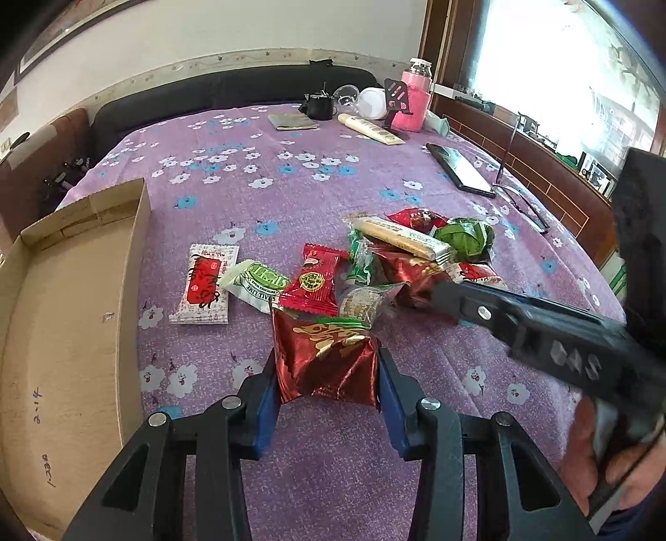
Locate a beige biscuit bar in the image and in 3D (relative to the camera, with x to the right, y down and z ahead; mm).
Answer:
(404,237), at (55, -36, 179)

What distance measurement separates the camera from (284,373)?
0.096 m

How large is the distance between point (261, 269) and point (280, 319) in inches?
2.31

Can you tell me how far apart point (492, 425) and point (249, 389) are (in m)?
0.087

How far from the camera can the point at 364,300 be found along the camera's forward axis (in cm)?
14.6

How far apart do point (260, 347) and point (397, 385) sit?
85mm

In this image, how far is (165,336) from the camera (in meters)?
0.138

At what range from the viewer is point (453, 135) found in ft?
1.701

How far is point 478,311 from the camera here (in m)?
0.114

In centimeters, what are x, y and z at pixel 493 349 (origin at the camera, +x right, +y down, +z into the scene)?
(12.0, 4.6, 15.5)

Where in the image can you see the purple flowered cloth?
(291, 167)

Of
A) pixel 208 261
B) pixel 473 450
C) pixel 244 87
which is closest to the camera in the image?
pixel 473 450

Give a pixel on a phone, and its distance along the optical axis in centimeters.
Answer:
(462, 171), 34.7 centimeters

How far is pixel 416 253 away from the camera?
0.559 ft

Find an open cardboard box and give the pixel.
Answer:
[63, 312]

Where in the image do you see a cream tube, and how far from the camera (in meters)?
[371, 129], 0.404 meters

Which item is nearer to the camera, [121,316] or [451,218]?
[121,316]

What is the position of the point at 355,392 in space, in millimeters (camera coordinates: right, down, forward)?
(12, 47, 106)

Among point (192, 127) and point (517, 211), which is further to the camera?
point (192, 127)

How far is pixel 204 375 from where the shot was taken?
0.127 meters

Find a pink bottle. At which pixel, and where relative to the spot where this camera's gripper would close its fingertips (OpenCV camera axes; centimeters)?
[416,100], offset (19.1, -44.0, 29.1)

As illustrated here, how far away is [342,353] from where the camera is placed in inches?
4.15

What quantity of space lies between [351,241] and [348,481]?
0.166 m
